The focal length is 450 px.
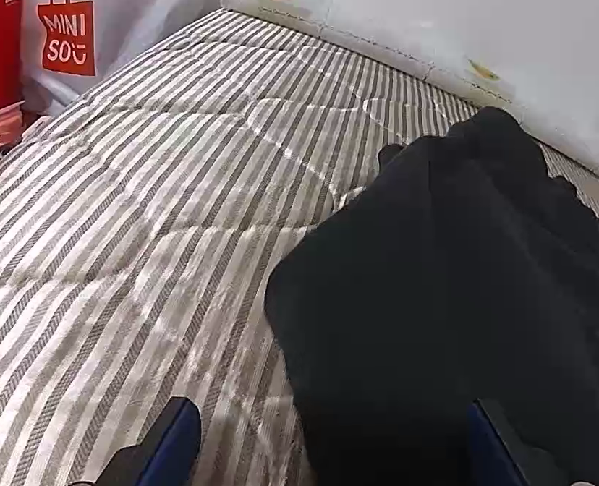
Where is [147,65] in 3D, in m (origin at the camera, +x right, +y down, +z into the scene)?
(-0.113, -0.132, 0.297)

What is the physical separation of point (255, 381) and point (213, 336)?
23 mm

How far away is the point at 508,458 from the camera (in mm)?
81

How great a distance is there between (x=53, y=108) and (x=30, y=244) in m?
0.41

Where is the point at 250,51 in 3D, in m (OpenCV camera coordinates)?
(-0.044, -0.168, 0.364)

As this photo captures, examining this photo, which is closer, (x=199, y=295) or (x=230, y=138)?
(x=199, y=295)

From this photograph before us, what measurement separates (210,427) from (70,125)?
0.609 ft

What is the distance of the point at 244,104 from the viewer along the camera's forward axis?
293 millimetres

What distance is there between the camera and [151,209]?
7.73 inches

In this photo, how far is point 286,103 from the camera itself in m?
0.31

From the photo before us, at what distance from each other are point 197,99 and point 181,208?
0.365 feet

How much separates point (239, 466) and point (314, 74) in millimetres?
323

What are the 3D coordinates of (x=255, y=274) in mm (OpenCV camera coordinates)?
(-19, 13, 187)

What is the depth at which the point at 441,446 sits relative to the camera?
4.51 inches

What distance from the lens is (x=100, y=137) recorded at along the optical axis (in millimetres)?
223

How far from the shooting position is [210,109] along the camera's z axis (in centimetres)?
27.5

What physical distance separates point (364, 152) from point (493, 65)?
31.9cm

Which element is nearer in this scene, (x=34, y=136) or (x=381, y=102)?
(x=34, y=136)

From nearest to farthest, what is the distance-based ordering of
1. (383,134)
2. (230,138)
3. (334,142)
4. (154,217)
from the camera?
(154,217)
(230,138)
(334,142)
(383,134)

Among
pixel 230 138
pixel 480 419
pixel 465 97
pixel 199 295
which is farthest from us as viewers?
pixel 465 97

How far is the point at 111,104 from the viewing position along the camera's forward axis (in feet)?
0.82

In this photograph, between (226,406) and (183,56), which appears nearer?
(226,406)

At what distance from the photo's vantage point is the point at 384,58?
0.44 meters
